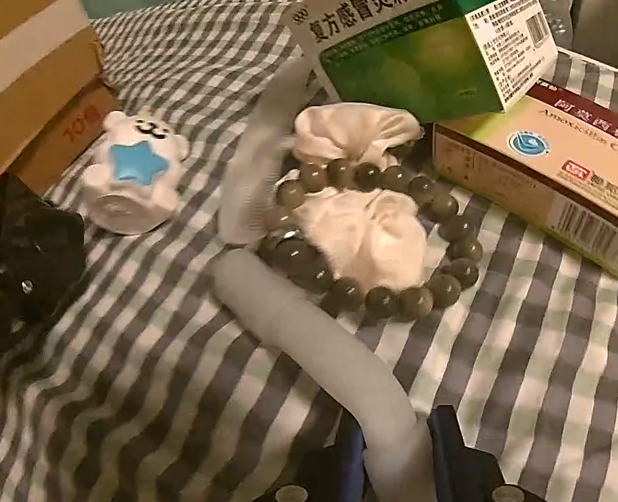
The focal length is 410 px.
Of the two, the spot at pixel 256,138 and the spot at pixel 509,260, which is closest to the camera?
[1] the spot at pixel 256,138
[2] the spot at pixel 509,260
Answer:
[2] the spot at pixel 509,260
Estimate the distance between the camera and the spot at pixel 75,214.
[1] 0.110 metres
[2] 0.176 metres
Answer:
[2] 0.176 metres
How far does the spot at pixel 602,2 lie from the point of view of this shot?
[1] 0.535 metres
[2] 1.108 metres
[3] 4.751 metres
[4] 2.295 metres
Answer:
[2] 1.108 metres
